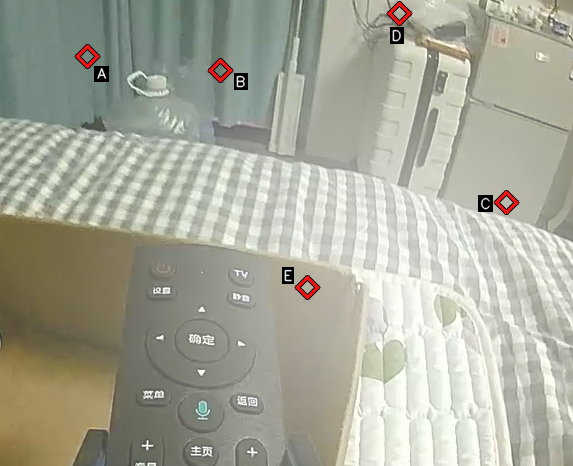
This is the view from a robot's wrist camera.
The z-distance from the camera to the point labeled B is 2.03 m.
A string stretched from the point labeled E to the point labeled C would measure 1.68 m.
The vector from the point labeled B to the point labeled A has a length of 0.56 m.
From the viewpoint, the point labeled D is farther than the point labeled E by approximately 1.51 m.
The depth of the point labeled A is 1.86 m.
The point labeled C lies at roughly 1.70 m from the camera.
